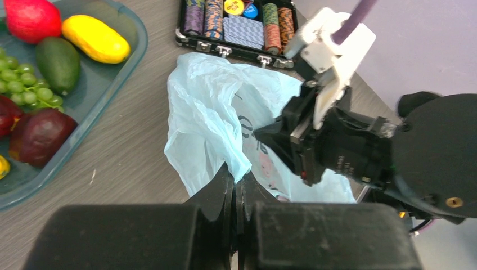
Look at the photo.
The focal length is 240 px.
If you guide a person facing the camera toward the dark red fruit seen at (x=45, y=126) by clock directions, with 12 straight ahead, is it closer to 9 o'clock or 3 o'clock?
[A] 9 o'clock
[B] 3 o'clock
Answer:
[B]
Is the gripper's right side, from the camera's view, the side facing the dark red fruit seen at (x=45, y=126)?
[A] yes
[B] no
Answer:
[B]
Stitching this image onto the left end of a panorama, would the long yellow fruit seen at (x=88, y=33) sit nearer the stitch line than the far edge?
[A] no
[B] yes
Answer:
[A]
